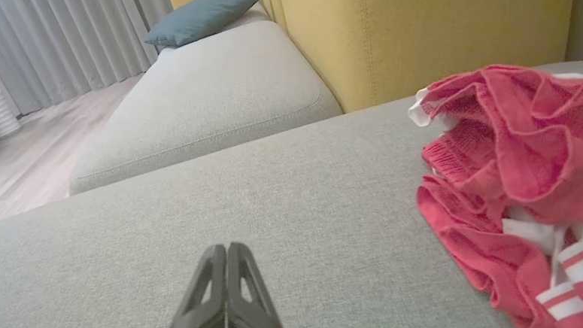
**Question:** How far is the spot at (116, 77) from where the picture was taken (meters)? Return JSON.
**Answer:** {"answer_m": 3.69}

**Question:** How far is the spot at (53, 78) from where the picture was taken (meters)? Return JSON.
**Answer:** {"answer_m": 3.61}

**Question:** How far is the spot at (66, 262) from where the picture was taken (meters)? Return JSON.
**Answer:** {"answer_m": 0.32}

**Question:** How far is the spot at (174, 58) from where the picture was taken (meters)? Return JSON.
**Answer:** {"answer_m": 1.39}

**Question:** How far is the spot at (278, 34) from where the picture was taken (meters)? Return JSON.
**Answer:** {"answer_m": 1.27}

